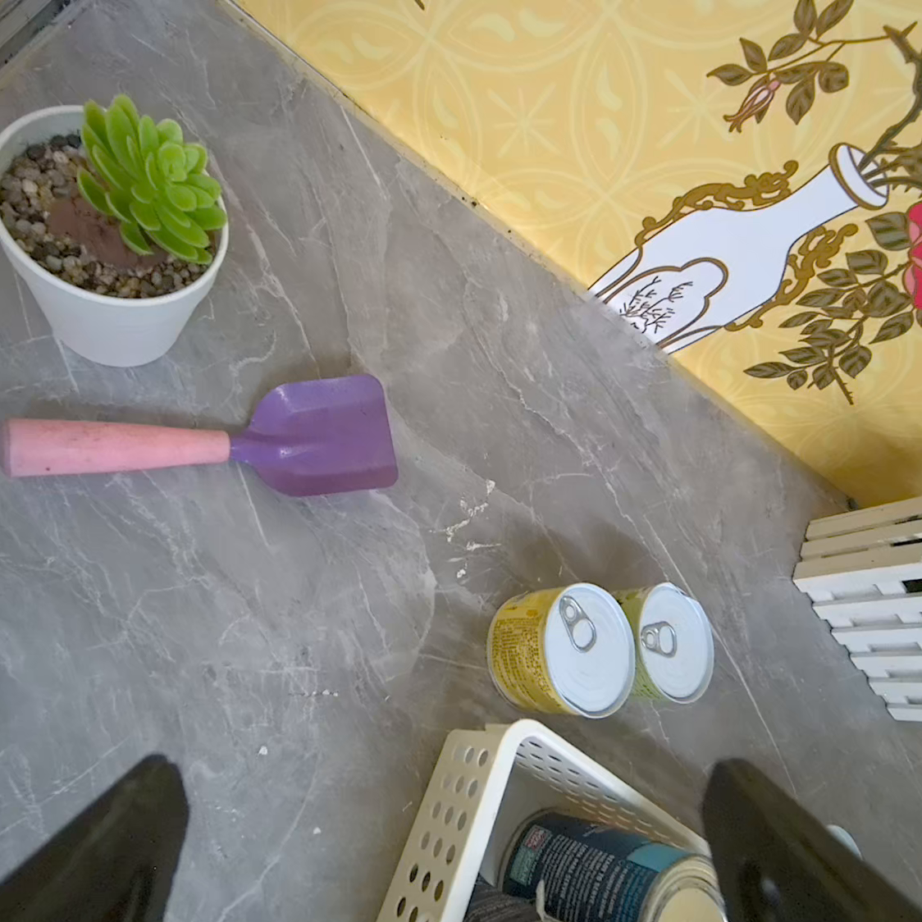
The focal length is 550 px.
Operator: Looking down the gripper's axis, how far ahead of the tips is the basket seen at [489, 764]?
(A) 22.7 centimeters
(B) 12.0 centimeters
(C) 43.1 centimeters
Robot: B
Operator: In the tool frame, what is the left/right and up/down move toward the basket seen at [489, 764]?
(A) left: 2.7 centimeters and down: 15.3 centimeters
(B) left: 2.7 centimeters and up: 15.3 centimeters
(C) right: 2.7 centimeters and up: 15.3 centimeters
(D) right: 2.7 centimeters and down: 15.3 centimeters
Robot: D
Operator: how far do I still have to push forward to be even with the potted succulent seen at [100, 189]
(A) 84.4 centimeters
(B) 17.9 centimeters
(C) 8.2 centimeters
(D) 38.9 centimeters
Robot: B
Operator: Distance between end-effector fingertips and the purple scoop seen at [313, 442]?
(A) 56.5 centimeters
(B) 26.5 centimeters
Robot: B
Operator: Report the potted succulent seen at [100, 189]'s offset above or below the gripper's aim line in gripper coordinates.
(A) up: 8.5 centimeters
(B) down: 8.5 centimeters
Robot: A
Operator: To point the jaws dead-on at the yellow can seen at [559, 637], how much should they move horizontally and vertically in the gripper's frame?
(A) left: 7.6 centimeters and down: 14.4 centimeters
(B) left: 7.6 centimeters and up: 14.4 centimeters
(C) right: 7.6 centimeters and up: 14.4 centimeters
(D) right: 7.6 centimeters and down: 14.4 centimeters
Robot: D
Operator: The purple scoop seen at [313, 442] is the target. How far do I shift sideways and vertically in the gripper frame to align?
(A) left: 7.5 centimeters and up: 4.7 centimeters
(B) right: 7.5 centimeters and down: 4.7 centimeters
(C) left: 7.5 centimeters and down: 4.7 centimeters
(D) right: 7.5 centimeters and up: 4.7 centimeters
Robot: C
